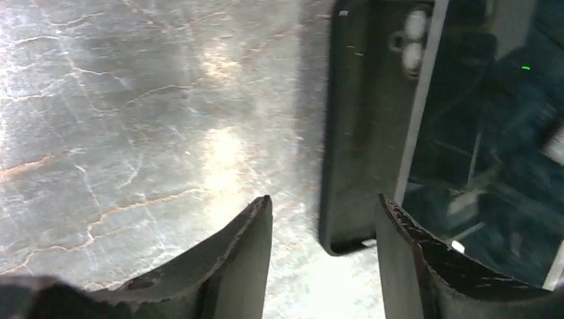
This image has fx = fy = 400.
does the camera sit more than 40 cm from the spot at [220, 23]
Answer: No.
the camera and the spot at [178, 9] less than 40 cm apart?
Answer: Yes.
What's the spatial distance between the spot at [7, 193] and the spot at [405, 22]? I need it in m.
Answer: About 0.201 m.
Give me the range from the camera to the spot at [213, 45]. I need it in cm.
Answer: 17.9 cm.
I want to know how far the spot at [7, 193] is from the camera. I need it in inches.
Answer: About 6.6 in from the camera.
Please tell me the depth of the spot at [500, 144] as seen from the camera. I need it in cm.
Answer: 14.9 cm.
